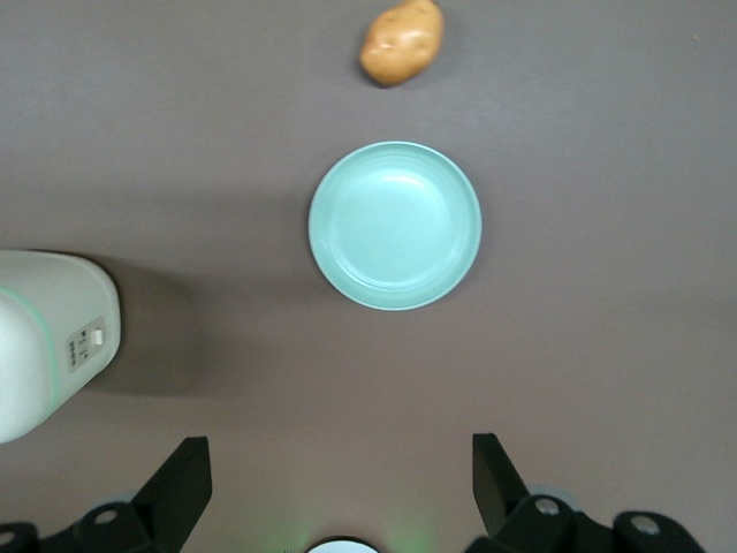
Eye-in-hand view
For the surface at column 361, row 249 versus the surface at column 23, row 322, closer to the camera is the surface at column 23, row 322.
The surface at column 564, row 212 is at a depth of 53.7 centimetres.
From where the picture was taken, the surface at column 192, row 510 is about 12.6 centimetres away.
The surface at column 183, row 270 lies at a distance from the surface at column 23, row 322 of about 18.1 centimetres.
